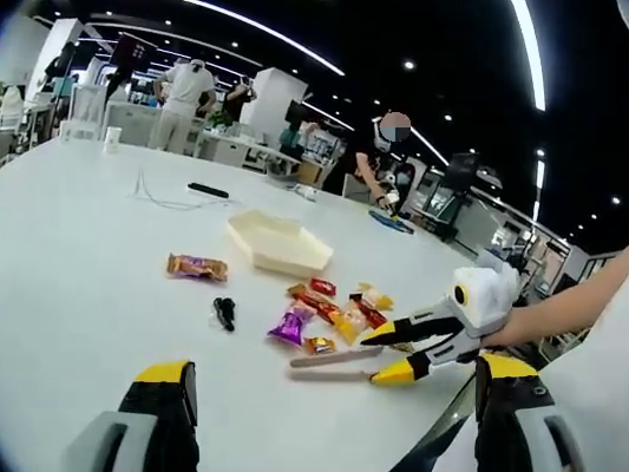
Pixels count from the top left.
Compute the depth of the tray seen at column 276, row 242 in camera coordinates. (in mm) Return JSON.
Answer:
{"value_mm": 499}
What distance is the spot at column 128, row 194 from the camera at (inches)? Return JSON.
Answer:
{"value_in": 16.5}
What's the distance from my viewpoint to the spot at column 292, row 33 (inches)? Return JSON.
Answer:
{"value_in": 118.0}
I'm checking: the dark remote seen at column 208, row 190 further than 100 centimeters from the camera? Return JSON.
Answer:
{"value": false}
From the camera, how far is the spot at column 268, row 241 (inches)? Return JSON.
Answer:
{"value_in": 19.2}
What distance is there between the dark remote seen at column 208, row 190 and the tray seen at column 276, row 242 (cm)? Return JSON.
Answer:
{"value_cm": 26.6}
